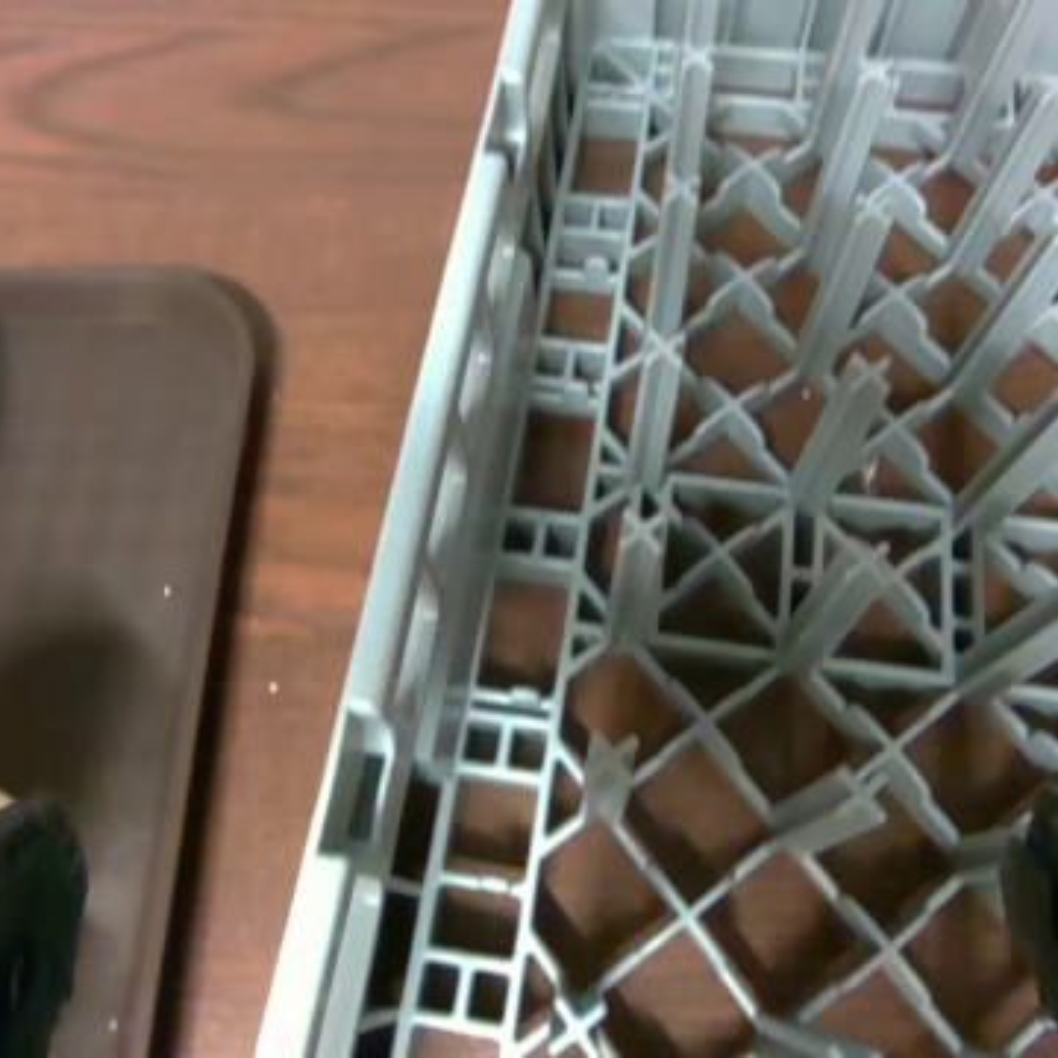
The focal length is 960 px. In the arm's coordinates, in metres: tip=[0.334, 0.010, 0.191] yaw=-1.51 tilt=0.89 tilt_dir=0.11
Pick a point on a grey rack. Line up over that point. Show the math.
Grey rack: at (936, 486)
Where the gripper would land: (566, 951)
Gap right in the picture ≈ 0.120 m
Gap up in the picture ≈ 0.139 m
Picture right, in the arm's axes = (cos(yaw), sin(yaw)) = (cos(-1.51), sin(-1.51)) = (0.061, -0.998)
Picture up, in the arm's axes = (-sin(yaw), cos(yaw)) = (0.998, 0.061)
Move = gap right · picture right + gap up · picture up = 0.120 · (0.061, -0.998) + 0.139 · (0.998, 0.061) = (0.146, -0.111) m
Target = tip + move = (0.334, 0.010) + (0.146, -0.111) = (0.480, -0.101) m
Distance to move = √(0.146² + (-0.111)²) = 0.183 m
Lined up before the move (within 0.02 m)? 0.183 ≥ 0.02, so no
